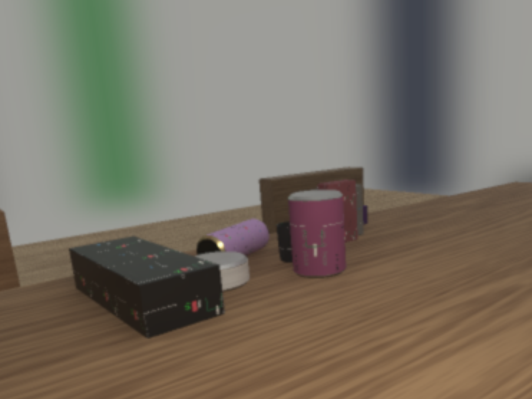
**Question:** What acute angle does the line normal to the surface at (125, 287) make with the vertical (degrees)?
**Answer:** 89

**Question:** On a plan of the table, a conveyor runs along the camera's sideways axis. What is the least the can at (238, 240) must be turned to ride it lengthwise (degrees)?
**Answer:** 60

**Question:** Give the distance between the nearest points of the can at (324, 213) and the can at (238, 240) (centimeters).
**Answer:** 10

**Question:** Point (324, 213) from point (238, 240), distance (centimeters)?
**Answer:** 17

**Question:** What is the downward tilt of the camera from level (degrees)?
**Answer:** 8

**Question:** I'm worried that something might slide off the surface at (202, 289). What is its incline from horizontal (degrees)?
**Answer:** 90

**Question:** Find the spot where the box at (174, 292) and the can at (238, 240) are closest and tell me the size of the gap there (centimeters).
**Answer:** 7

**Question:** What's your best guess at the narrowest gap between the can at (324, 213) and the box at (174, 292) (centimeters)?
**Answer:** 14

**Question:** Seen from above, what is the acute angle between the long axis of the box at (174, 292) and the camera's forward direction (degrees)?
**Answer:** 34

